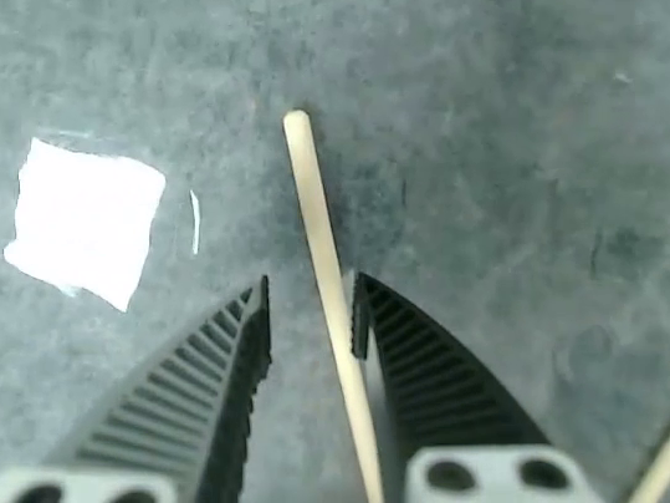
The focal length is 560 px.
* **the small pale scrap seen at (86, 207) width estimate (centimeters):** 3.1
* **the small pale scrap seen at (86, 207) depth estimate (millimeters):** 132
